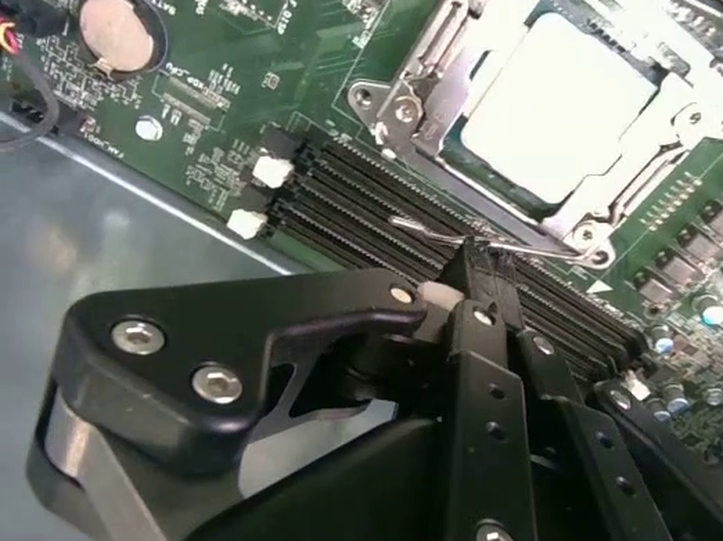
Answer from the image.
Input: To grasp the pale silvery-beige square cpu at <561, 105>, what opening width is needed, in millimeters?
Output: 39 mm wide.
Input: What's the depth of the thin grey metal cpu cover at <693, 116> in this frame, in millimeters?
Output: 158 mm.
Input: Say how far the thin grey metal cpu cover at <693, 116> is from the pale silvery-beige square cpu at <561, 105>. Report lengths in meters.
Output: roughly 0.04 m
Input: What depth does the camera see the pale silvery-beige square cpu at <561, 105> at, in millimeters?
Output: Maybe 155 mm.
